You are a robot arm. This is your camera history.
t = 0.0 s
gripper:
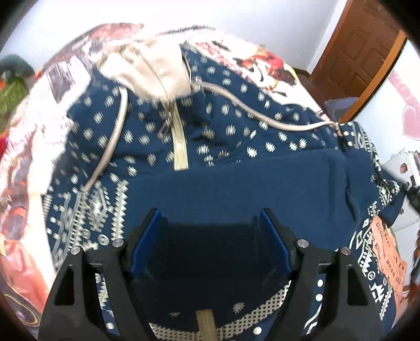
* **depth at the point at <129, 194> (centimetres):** 15
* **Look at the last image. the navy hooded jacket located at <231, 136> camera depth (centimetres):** 17
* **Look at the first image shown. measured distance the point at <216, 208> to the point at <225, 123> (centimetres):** 9
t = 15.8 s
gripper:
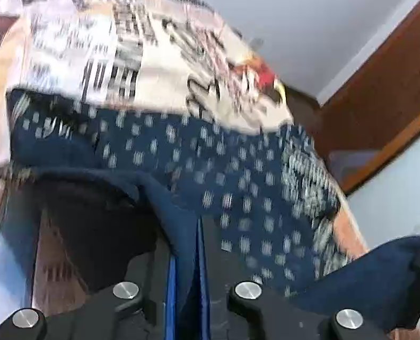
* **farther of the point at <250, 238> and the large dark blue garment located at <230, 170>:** large dark blue garment located at <230, 170>
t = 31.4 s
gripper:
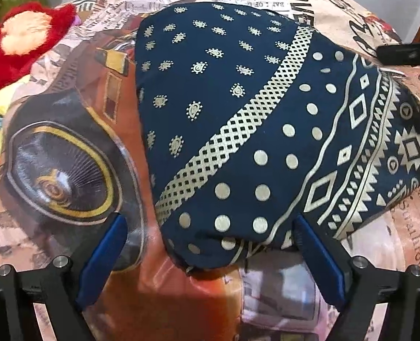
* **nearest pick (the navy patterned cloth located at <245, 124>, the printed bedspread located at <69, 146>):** navy patterned cloth
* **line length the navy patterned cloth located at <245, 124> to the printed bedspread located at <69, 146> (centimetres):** 13
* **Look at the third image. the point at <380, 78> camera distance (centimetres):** 12
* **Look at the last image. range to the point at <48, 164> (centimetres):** 13
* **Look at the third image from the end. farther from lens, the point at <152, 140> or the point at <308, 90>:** point at <308, 90>
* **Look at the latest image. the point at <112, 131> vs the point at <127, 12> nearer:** point at <112, 131>
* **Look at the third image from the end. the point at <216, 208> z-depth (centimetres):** 14
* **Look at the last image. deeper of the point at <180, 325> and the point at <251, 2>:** point at <251, 2>
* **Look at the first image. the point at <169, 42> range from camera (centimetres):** 17
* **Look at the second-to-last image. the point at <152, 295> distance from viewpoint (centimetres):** 8
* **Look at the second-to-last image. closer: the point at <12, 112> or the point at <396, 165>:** point at <12, 112>
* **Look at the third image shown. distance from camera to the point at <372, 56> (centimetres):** 29
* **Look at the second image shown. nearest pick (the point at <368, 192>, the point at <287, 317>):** point at <287, 317>
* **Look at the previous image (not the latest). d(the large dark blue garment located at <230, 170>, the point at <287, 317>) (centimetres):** 32
